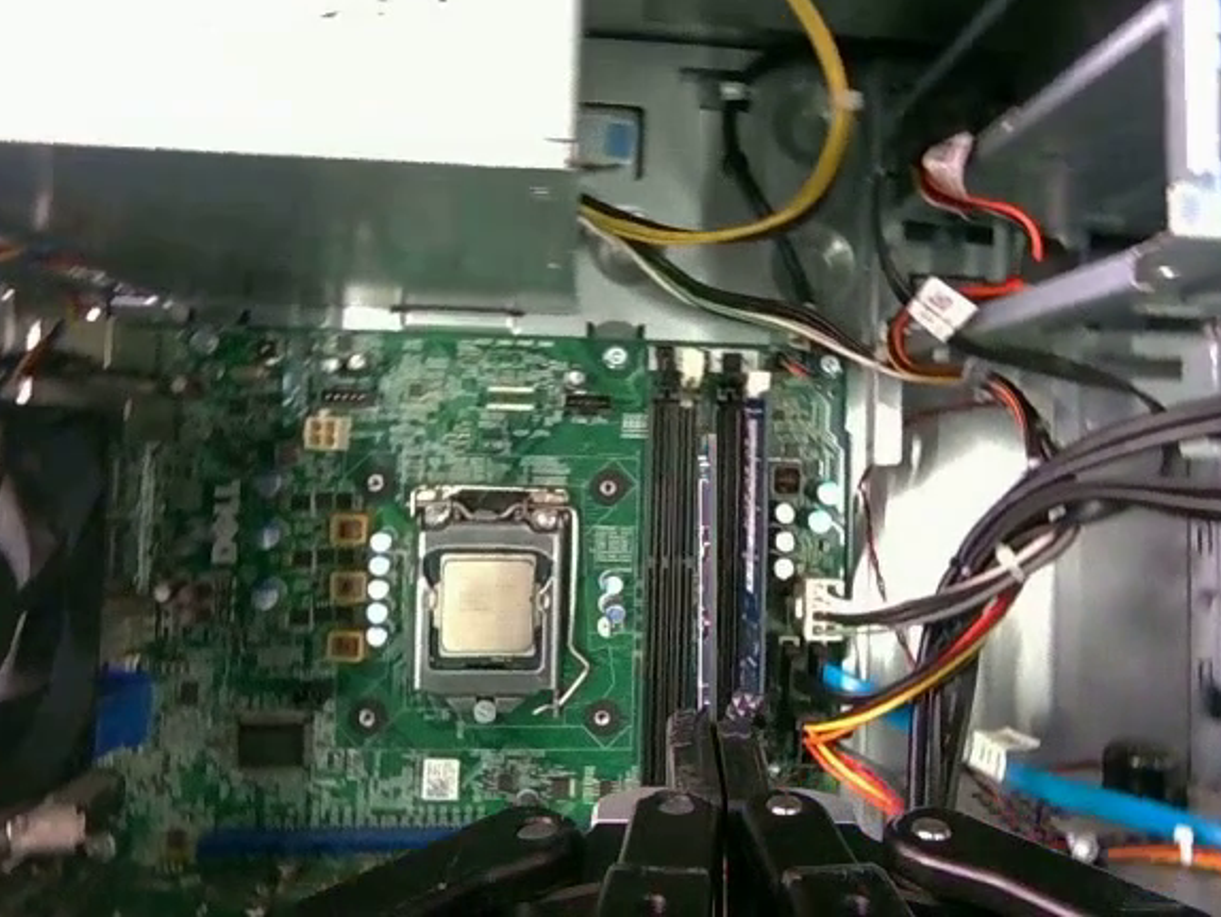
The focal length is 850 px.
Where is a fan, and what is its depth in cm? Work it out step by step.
Position in the image: (43, 454)
Edge pixels: (45, 409), (45, 792)
Apparent size = 792 − 409 = 383 px
Physical size ≈ 9.0 cm
Distance = focal length × physical size / apparent size = 850 × 9.0 / 383 = 20.0 cm
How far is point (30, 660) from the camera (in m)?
0.192
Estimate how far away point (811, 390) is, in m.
0.288
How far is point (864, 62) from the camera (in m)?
0.299
